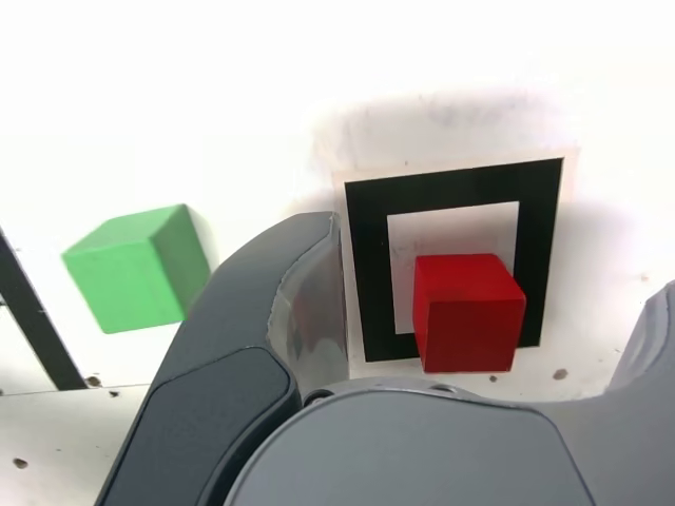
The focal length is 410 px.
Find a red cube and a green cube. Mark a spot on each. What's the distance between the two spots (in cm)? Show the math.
Red cube: at (467, 311), depth ≈ 16.7 cm
Green cube: at (137, 270), depth ≈ 16.3 cm
Offset across the image ≈ 13.4 cm
Depth offset = 16.7 - 16.3 = 0.4 cm
Total distance = √(offset across the image² + depth offset²) = √(13.4² + 0.4²) = 13.4 cm
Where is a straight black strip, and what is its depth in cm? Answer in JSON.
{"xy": [31, 315], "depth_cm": 22.3}
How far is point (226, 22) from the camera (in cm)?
15.9
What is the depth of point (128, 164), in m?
0.185
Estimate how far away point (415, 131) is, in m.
0.177
